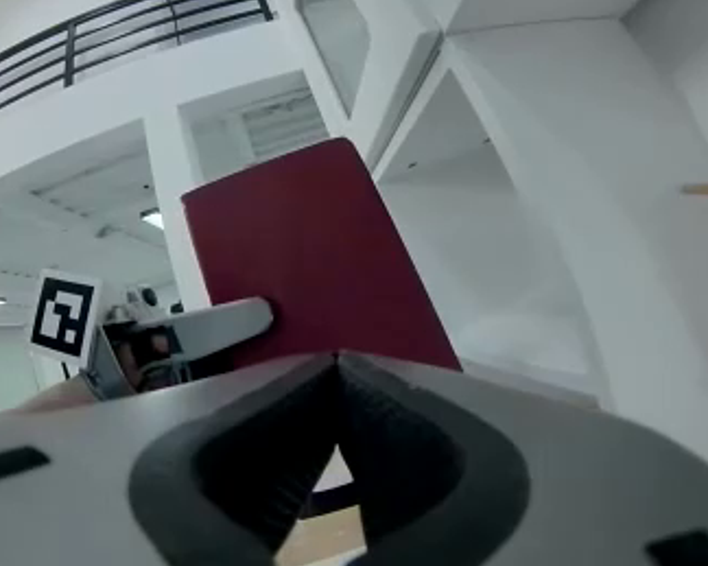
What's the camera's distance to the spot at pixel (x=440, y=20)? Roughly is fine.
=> Somewhere near 0.17 meters.
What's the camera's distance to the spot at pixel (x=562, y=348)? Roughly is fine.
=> Somewhere near 0.28 meters.
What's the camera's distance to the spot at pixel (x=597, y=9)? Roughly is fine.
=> Somewhere near 0.19 meters.
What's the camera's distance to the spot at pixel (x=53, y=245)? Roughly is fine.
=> Somewhere near 2.84 meters.
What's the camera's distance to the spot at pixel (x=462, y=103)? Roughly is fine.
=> Somewhere near 0.27 meters.
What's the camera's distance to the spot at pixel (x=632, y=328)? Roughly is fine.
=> Somewhere near 0.18 meters.
